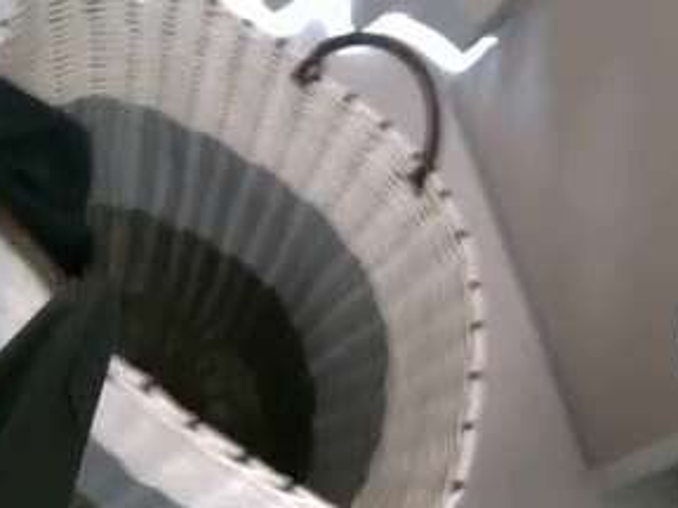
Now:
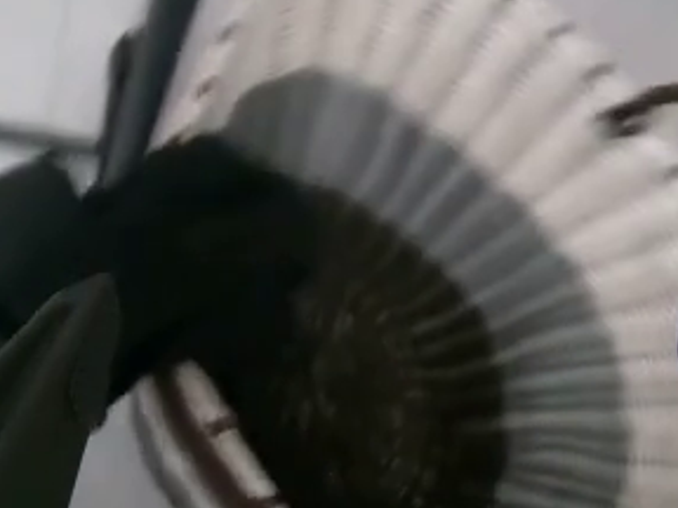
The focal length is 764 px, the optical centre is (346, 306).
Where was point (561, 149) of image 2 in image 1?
[280, 111]
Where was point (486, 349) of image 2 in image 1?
[286, 320]
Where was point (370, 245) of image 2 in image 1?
[178, 254]
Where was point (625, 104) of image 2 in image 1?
[304, 61]
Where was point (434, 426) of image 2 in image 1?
[262, 401]
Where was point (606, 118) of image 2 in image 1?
[296, 75]
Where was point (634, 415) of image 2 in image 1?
[385, 305]
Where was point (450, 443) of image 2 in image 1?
[277, 409]
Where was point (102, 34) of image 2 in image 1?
out of view
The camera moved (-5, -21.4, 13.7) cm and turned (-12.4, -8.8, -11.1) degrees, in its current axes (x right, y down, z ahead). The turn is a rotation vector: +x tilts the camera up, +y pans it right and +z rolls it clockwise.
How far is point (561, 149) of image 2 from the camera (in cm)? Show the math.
Same point in image 1: (280, 111)
Lens distortion: small
Without the rotation = (280, 111) rotated by (12.4, 8.8, 11.1) degrees = (456, -77)
Shift in y = -77 - 149 = -226 px
Pixels from centre = -77 - 306 = -383 px
Depth = (focal length × move down - pixels from centre × move ahead) / shift = (764 × (-21.4) - (-383) × 13.7) / (-226) = (-16349.6 - (-5247.1)) / (-226) = -11102.5 / (-226) = 49.1 cm
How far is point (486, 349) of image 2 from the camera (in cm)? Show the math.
Same point in image 1: (286, 320)
Lens distortion: small
Without the rotation = (286, 320) rotated by (12.4, 8.8, 11.1) degrees = (418, 153)
Shift in y = 153 - 349 = -196 px
Pixels from centre = 153 - 306 = -153 px
Depth = (focal length × move down - pixels from centre × move ahead) / shift = (764 × (-21.4) - (-153) × 13.7) / (-196) = (-16349.6 - (-2096.1)) / (-196) = -14253.5 / (-196) = 72.7 cm
